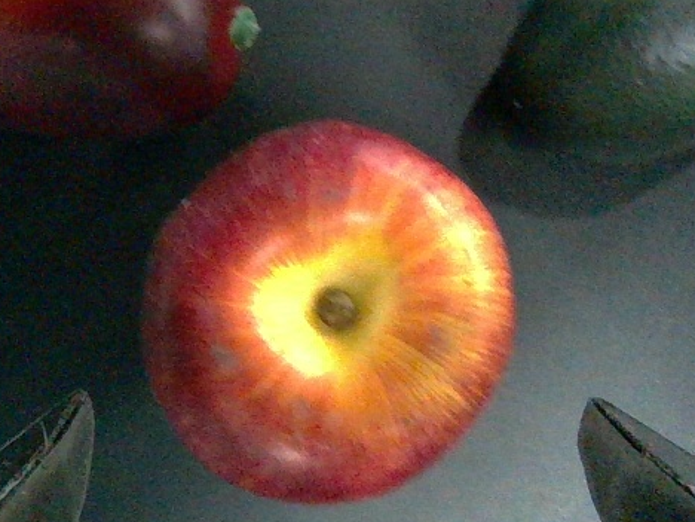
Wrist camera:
- Would you disagree or agree with calling it a mistake to say the orange-red fruit at column 33, row 8 is left of the gripper from the camera's view?
a. agree
b. disagree
- b.
- Working up from the photo's lower edge, would the dark green fruit at column 643, row 37 be met later than the round red apple at column 330, row 311?
a. yes
b. no
- a.
- As the wrist camera sees it, which direction, left or right, takes the gripper away from contact with the orange-red fruit at column 33, row 8?
a. right
b. left
- a.
- To pass between the round red apple at column 330, row 311 and the dark green fruit at column 643, row 37 without going around either, which side of the dark green fruit at column 643, row 37 should the fingers skim past, right or left?
a. left
b. right
- a.
- After rotating the frame by 180°, which direction from the dark green fruit at column 643, row 37, right or left, would you look to find the round red apple at column 330, row 311?
a. left
b. right
- b.
